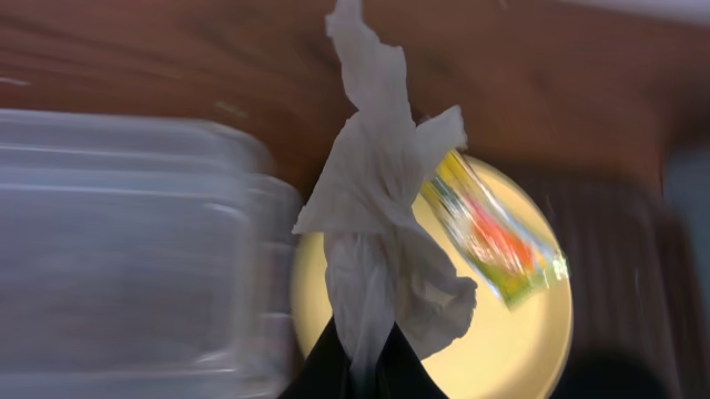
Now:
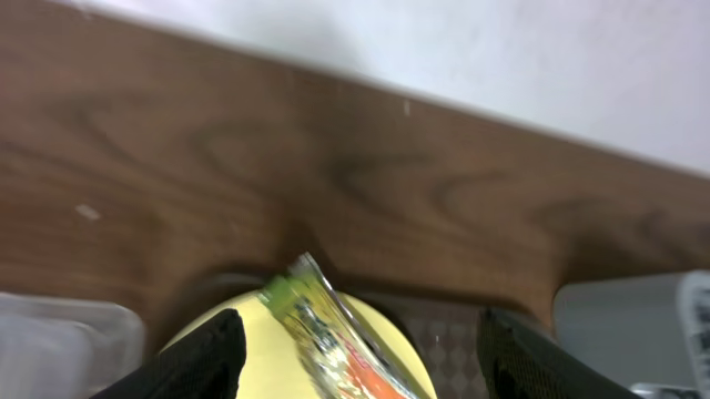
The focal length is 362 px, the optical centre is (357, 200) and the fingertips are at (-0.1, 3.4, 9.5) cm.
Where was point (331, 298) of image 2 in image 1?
[460, 164]
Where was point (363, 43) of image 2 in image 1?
out of view
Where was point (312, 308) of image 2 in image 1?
[442, 178]
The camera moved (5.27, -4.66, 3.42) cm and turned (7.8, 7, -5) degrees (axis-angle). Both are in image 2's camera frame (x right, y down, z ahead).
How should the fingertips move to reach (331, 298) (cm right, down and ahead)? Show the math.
Match in image 1: (460, 164)
Lens distortion: small
Corrected for the turn = (460, 164) rotated by (-7.8, -7, 5) degrees = (414, 221)
Shift in x = 414 - 331 = 83 px
Pixels from centre = 414 - 357 = 57 px
Depth = (focal length * move right - pixels from centre * move ahead) / shift = (362 * 5.27 - 57 * 3.42) / 83 = (1907.74 - 194.94) / 83 = 1712.8 / 83 = 20.6 cm
Right of the camera = (x - centre x) * depth / focal length = (331 - 357) * 20.6 / 362 = -1.5 cm
Down from the camera = (y - centre y) * depth / focal length = (298 - 200) * 20.6 / 362 = 5.6 cm
Offset = (right, down, depth) - fingertips = (-1.5, 5.6, 20.6) - (-0.1, 3.4, 9.5) = (-1.4, 2.2, 11.1) cm
Between the fingers? no
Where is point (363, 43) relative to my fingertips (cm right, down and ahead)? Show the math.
Match in image 1: out of view, so can't triangulate
Depth ~ 29.4 cm
Right of the camera = (x - centre x) * depth / focal length = (363 - 357) * 29.4 / 362 = 0.5 cm
Down from the camera = (y - centre y) * depth / focal length = (43 - 200) * 29.4 / 362 = -12.8 cm
Offset = (right, down, depth) - fingertips = (0.5, -12.8, 29.4) - (-0.1, 3.4, 9.5) = (0.6, -16.2, 19.9) cm
Between the fingers? no
